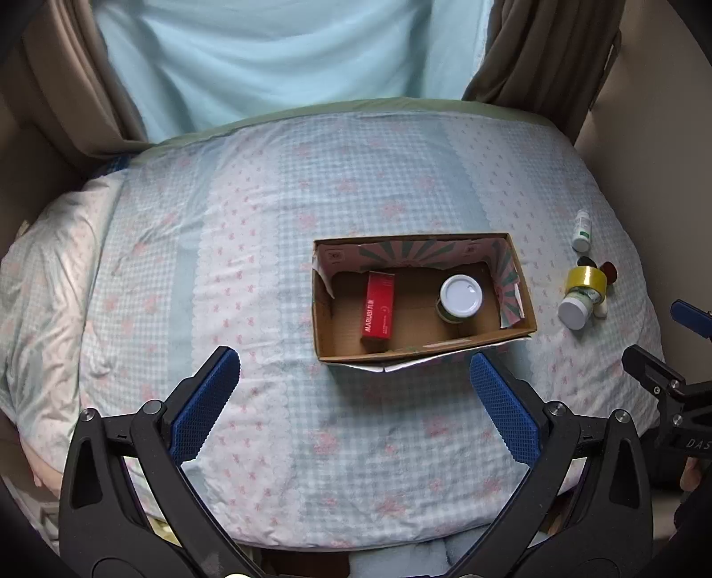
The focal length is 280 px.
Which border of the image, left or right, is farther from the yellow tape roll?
left
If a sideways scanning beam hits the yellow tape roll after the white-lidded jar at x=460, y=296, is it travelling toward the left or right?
right
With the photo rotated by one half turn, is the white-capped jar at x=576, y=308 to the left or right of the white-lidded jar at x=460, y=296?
left
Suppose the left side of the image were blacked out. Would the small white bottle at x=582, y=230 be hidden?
no
